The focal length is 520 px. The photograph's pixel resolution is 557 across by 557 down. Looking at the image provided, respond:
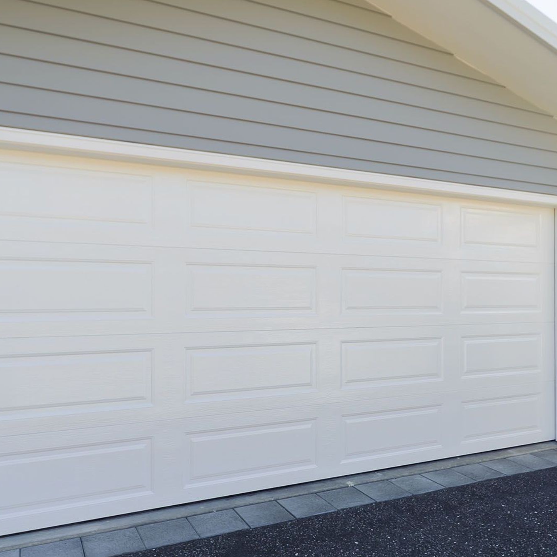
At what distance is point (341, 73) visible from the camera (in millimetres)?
3686

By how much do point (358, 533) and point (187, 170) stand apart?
239 cm

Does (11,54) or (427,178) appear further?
(427,178)

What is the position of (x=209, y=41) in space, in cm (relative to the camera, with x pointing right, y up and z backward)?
(-42, 147, -329)

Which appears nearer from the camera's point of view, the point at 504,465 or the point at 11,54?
the point at 11,54

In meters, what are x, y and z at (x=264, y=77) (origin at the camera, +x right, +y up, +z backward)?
(-0.09, 1.30, -3.43)

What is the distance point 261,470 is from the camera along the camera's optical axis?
136 inches

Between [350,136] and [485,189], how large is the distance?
1.30 metres

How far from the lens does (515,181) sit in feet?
14.2

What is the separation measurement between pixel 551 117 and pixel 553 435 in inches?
110

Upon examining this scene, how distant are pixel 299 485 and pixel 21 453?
179 centimetres

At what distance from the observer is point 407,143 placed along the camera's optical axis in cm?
387

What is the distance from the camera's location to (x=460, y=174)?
4.08 m

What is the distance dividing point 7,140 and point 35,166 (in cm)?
21

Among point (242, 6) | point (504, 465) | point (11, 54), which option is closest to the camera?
point (11, 54)

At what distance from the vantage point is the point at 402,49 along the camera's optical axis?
391 centimetres

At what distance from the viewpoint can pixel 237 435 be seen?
3.39m

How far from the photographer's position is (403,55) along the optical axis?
3.91m

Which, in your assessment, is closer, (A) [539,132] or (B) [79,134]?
(B) [79,134]

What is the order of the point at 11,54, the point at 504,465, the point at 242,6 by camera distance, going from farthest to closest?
1. the point at 504,465
2. the point at 242,6
3. the point at 11,54

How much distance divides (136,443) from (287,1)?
9.81 ft

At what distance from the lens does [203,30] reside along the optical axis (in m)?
3.27

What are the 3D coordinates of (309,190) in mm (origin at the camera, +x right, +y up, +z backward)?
(221, 612, -3670)
